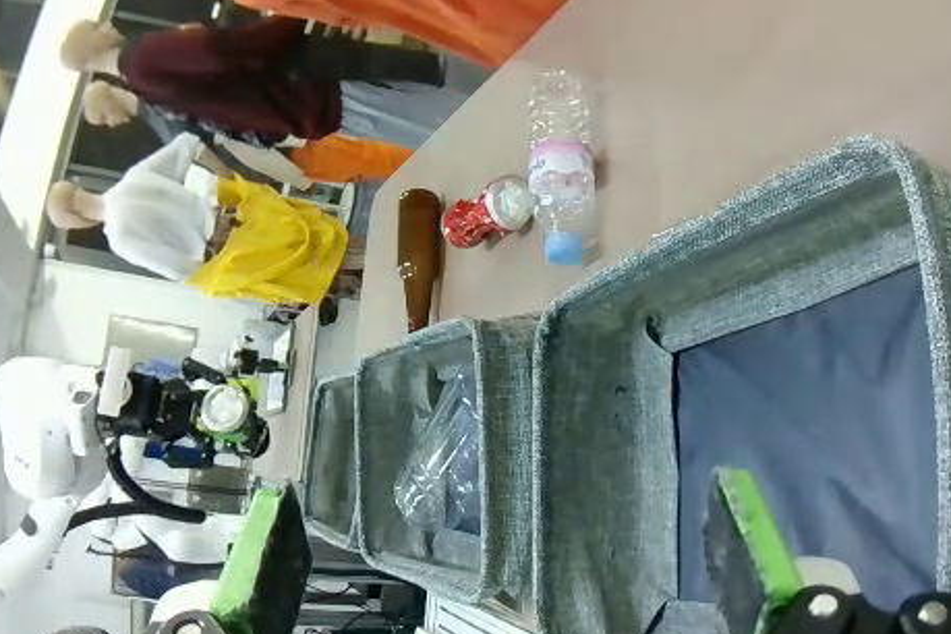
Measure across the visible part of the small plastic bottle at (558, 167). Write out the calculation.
Physical span ≈ 5.2 cm
Opposite edges: (528, 169), (592, 166)
Span in the image = √((592 − 528)² + (169 − 166)²) = 64 px
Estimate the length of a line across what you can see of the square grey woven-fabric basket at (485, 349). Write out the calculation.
Physical span ≈ 22.9 cm
Opposite edges: (440, 593), (447, 321)
Span in the image = √((447 − 440)² + (593 − 321)²) = 272 px
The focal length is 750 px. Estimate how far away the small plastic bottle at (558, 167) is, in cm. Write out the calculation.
Distance = focal length × physical span ÷ span in the image = 750 × 5.2 ÷ 64 = 60.9 cm
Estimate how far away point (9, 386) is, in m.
0.813
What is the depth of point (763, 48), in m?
0.438
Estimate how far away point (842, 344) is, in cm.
34.6
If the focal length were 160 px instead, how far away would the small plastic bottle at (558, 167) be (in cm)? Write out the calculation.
Distance = focal length × physical span ÷ span in the image = 160 × 5.2 ÷ 64 = 13.0 cm
